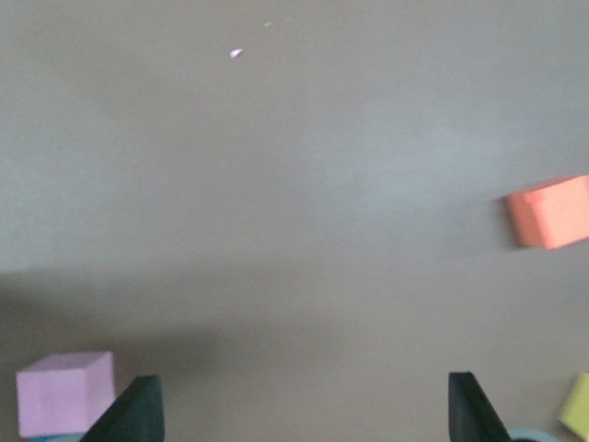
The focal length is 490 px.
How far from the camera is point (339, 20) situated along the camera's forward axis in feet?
1.705

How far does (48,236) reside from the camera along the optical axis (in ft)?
1.754

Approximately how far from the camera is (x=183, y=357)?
530 mm

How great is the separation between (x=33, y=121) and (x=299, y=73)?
28.7cm

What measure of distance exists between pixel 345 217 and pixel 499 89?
0.727 ft

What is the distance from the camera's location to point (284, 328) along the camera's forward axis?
20.69 inches

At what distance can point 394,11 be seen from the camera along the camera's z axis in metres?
0.517

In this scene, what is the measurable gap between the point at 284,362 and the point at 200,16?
38.2cm

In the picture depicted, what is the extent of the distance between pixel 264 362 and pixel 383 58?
35.2cm

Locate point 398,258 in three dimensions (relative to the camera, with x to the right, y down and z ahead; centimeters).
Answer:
(11.3, 4.0, 52.0)

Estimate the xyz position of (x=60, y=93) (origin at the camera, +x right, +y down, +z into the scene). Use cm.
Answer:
(-24.7, -13.6, 53.3)

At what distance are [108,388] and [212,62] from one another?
35.7 centimetres

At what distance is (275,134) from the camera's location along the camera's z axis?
52.4 centimetres

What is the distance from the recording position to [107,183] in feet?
1.744

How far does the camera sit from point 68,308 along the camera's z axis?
534 millimetres

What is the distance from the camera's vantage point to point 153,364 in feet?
1.744

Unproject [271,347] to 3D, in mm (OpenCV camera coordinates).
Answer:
(-23, 134, 526)

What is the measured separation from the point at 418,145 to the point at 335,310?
0.200 meters
